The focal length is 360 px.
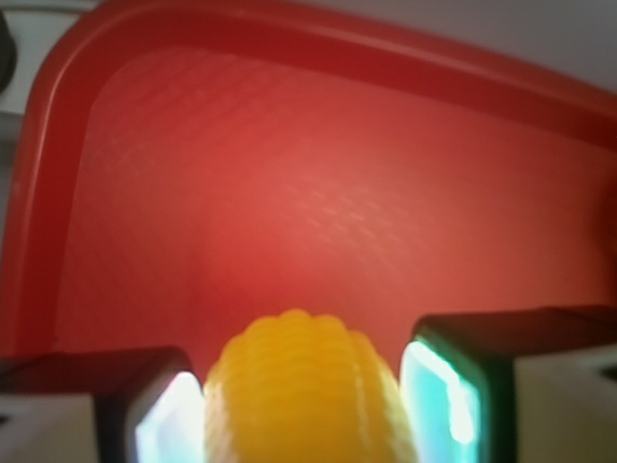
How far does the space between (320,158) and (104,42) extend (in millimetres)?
95

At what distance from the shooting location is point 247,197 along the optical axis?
5.79 inches

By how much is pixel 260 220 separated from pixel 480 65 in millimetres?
109

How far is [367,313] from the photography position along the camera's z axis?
0.498 feet

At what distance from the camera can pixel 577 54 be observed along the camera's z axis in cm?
15.3

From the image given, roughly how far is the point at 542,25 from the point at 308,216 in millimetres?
136

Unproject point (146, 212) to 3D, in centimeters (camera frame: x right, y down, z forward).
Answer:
(-6.6, -0.8, 14.3)

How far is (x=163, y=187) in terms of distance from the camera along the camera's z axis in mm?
144

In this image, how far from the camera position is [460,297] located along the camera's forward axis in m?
0.155

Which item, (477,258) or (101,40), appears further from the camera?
(477,258)

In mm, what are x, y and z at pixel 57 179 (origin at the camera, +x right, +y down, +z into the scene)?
(-98, -21, 132)

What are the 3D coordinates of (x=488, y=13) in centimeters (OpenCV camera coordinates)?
(7.8, -9.4, 14.8)

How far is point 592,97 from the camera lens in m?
0.146

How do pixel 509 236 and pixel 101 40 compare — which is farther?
pixel 509 236

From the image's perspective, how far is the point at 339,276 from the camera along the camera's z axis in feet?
0.494

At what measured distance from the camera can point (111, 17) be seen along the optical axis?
129 millimetres

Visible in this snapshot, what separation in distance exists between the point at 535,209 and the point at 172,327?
0.167 meters

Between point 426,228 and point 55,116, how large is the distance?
155 millimetres

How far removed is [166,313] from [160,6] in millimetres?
121

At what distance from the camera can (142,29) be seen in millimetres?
134

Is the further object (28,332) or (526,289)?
(526,289)
